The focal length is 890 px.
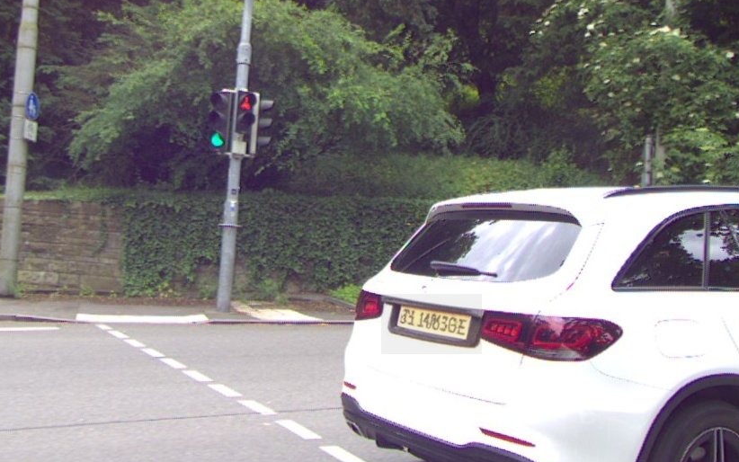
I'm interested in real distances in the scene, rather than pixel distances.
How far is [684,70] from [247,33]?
7781 mm

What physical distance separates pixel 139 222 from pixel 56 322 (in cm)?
442

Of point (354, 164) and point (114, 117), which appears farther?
point (354, 164)

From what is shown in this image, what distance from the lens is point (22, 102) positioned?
13091 millimetres

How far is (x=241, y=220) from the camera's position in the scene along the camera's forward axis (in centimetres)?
1507

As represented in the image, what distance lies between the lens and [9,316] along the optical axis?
1063 cm

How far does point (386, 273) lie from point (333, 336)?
338 mm

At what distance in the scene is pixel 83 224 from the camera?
567 inches

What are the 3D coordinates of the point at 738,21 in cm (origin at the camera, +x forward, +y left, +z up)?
(1845, -688, 386)

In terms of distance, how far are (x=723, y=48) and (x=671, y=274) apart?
13.7 meters

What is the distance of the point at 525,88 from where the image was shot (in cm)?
2335

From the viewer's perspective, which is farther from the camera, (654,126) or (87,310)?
(654,126)

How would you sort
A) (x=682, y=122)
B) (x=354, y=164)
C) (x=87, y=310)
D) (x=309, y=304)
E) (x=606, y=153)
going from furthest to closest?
(x=354, y=164) > (x=606, y=153) > (x=682, y=122) > (x=87, y=310) > (x=309, y=304)

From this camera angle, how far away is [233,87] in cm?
1258

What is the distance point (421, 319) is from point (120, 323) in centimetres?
743

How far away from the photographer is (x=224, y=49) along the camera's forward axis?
1439 cm

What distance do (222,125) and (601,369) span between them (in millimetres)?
11638

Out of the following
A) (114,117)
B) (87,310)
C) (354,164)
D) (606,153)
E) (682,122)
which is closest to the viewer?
(87,310)

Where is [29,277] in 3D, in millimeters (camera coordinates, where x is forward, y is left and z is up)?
(14128, 5683, -750)

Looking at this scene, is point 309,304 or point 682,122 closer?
point 309,304

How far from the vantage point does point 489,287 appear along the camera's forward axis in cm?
364

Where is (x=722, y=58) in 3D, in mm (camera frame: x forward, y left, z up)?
(16874, -6034, 2897)

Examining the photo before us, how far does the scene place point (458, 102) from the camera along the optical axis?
2728 cm
